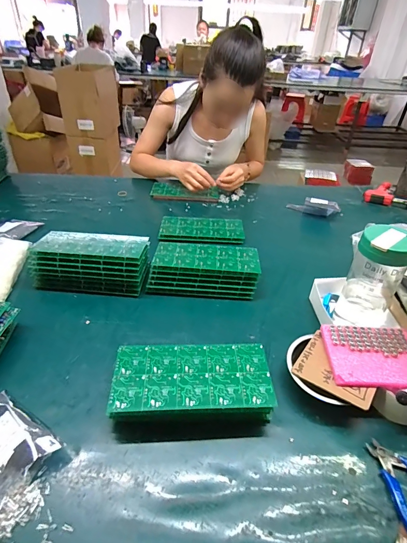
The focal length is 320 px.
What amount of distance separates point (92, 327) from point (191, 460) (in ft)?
1.006

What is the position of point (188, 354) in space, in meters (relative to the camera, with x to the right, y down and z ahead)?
(-0.023, 0.128, 0.494)

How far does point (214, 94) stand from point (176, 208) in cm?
35.2

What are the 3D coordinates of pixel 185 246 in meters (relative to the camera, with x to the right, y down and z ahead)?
(-0.043, -0.058, 0.741)

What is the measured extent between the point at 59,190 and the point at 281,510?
1.106 meters

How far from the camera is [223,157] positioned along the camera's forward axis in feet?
4.120

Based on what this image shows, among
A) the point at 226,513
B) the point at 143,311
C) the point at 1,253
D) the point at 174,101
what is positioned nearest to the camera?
the point at 226,513

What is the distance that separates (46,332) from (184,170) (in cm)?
68.2

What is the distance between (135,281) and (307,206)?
0.667m

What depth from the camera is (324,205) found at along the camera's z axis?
3.381ft

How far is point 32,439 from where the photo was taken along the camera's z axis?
1.311 ft

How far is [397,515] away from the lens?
37.9 centimetres

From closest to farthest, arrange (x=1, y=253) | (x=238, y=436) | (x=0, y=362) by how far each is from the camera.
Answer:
(x=238, y=436)
(x=0, y=362)
(x=1, y=253)

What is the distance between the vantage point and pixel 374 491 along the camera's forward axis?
0.400 meters

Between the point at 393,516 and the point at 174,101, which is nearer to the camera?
the point at 393,516

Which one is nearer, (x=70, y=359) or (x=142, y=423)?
(x=142, y=423)

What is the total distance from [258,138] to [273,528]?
1.228m

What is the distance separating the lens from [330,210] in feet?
3.384

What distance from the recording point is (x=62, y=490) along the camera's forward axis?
38.8 centimetres

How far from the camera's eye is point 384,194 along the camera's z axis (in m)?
1.112

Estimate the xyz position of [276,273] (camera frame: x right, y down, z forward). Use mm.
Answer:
(176, 6, 763)

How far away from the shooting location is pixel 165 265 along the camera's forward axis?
0.667 metres

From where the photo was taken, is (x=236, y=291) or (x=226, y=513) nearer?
(x=226, y=513)
